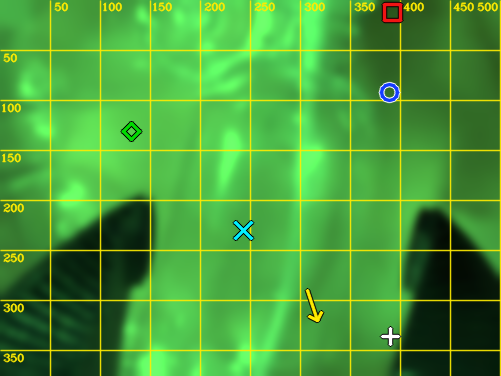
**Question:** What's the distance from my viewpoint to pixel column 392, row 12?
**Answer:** I'd estimate 0.13 meters.

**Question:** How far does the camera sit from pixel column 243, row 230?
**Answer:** The camera is 0.16 meters from pixel column 243, row 230.

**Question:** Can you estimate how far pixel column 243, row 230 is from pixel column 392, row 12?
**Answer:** Approximately 0.07 meters.

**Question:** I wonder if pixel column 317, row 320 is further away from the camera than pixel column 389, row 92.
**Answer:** yes

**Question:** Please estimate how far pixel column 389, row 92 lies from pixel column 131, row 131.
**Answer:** ~0.08 meters

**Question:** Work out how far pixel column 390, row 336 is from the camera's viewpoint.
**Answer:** Roughly 0.15 meters from the viewpoint.

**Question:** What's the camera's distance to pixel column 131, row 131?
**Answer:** It's about 0.17 meters away.

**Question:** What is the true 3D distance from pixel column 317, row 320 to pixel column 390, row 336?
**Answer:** I'd say 0.02 meters.

